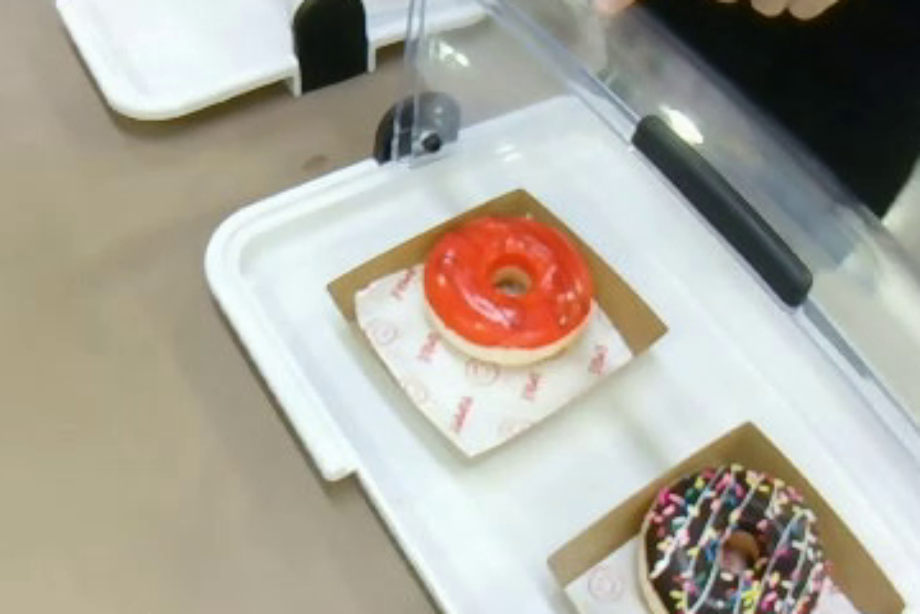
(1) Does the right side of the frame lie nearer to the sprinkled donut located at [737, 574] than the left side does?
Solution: yes
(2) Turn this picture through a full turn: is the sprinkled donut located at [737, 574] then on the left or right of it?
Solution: right
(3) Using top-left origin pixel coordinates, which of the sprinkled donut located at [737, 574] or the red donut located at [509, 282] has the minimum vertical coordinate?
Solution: the red donut
